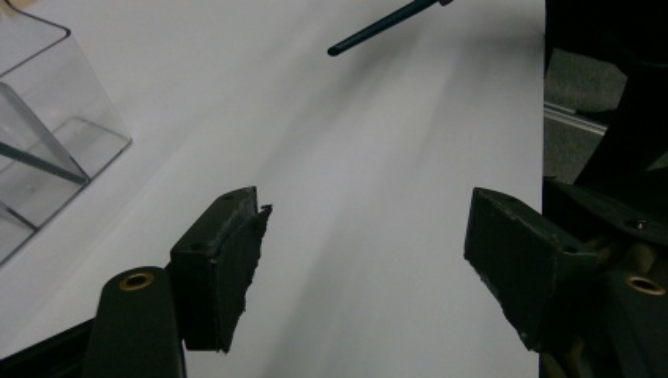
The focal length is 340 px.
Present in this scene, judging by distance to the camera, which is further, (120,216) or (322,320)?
(120,216)

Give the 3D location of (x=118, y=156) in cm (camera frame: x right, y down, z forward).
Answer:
(-15.4, -2.3, 24.3)

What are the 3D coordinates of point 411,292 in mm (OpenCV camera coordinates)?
(47, 62, 207)

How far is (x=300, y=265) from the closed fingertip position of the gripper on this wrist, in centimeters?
10.9

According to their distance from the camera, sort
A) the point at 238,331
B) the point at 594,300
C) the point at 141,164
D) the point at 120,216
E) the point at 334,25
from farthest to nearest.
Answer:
the point at 334,25 → the point at 141,164 → the point at 120,216 → the point at 238,331 → the point at 594,300

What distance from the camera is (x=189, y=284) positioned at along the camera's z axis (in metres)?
0.070

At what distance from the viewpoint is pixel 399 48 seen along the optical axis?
0.348 m

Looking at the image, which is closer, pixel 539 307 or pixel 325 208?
pixel 539 307

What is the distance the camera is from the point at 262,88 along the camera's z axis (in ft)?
0.969

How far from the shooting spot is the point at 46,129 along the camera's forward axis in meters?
0.187

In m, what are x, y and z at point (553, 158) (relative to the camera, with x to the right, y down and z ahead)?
(0.759, -0.107, 1.174)

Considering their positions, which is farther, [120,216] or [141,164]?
[141,164]

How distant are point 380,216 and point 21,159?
0.209 m

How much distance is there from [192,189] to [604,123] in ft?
5.169

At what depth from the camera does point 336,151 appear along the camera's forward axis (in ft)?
0.864

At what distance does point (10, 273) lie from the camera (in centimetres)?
19.3

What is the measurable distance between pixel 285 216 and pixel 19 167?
0.148 metres

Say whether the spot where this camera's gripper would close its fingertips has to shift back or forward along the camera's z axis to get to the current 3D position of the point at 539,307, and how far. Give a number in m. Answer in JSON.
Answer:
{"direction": "back", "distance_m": 0.041}

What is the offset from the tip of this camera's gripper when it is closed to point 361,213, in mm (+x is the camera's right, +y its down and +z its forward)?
(9, 9, 121)

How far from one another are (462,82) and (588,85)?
59.22 inches

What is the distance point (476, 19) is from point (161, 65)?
0.342 metres

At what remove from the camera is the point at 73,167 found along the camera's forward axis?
0.213m

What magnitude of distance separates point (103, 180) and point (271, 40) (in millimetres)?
200

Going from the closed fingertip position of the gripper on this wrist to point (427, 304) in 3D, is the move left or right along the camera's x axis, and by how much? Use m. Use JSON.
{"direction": "right", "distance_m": 0.046}

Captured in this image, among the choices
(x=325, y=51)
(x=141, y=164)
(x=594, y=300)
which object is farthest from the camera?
(x=325, y=51)

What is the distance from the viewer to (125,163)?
0.791 ft

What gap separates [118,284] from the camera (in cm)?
6.6
